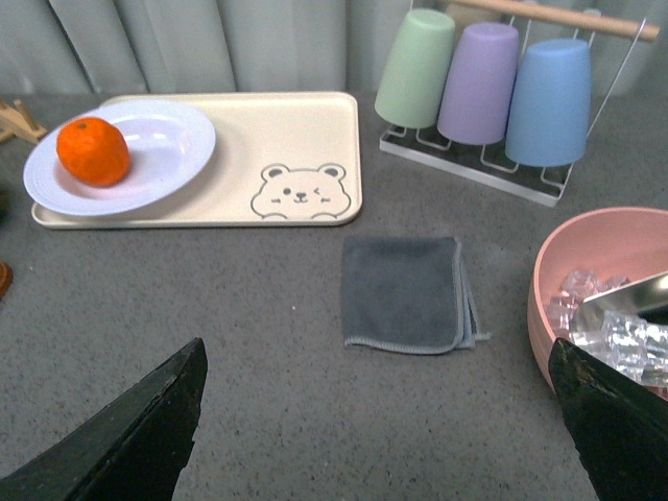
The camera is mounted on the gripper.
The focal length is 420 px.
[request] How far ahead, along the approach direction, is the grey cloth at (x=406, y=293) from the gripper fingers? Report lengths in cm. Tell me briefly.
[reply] 26.0 cm more.
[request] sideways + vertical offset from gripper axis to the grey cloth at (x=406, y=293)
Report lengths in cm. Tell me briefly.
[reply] It's 6.2 cm right and 16.8 cm down.
